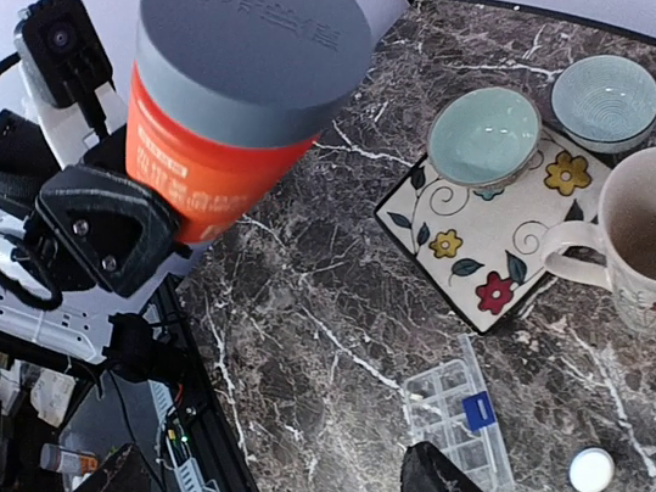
What two moves in the plane normal to the approach direction would put the TCP in line with the mug, in cm?
=> 26.6cm right, 0.3cm up
How much higher or lower than the tool line is the teal bowl at (485, 135), as seen by the wrist camera, in cm?
=> 3.4cm up
How much reach is still needed along the approach axis to get level with the round cap at (593, 464), in cm?
=> Approx. 5.6cm
What planar nudge makes the fingers point straight at the round cap at (593, 464), in cm?
=> 21.1cm right, 12.3cm down
Quick one: depth of the teal bowl at (485, 135), in cm?
=> Approx. 38.4cm
Is the mug still farther away than 10cm along the line the tool tip is pointing? (yes/no)
=> Yes
Left/right offset of the flowered plate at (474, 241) with respect to the end effector, in cm?
=> 19.8cm right
Relative to the gripper, is the teal bowl at (485, 135) on the left? (yes/no)
=> No
